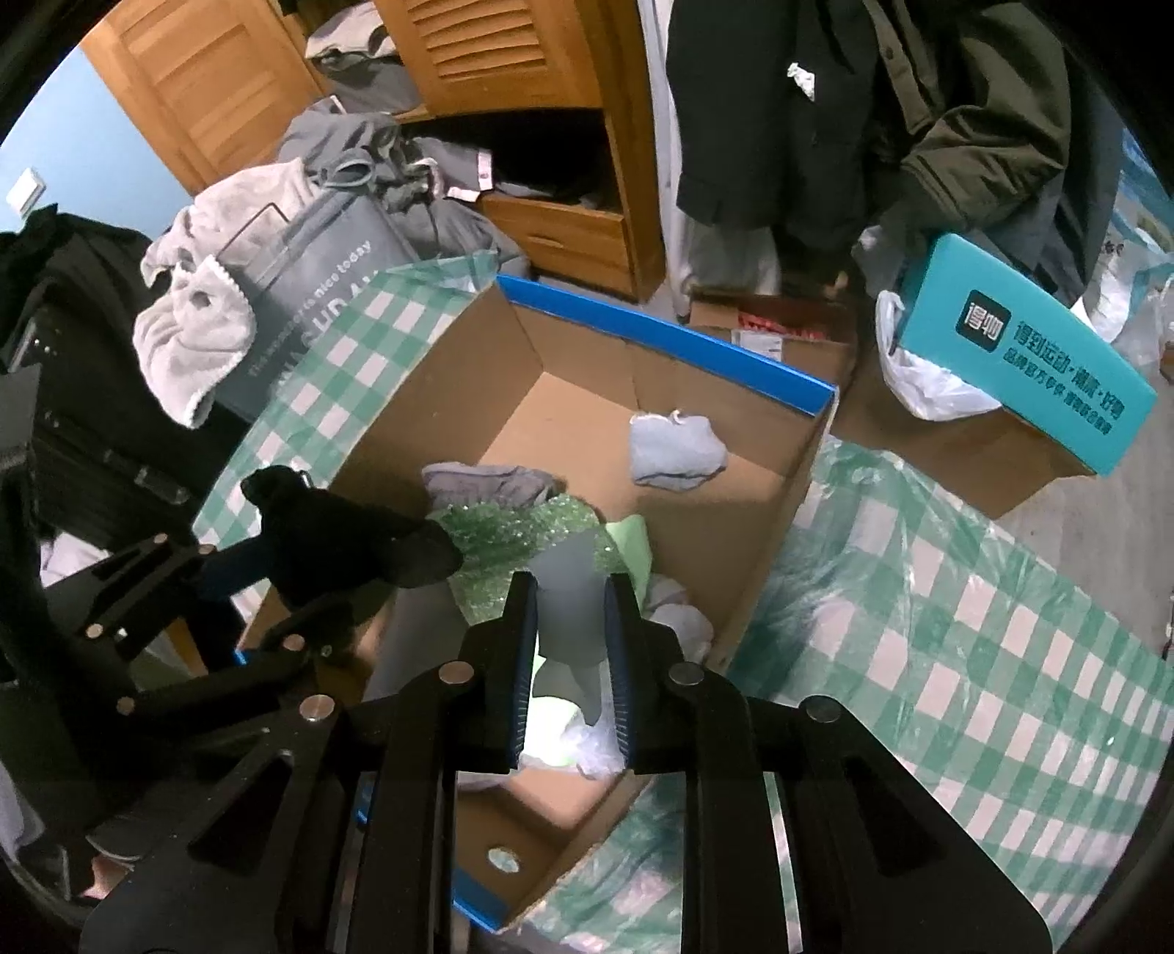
The estimated width of the grey cloth @ (679,452) is 0.062 m.
In camera coordinates, the white cloth @ (703,256) has a depth of 0.622 m.
The grey cloth @ (679,452) is at a depth of 0.273 m.
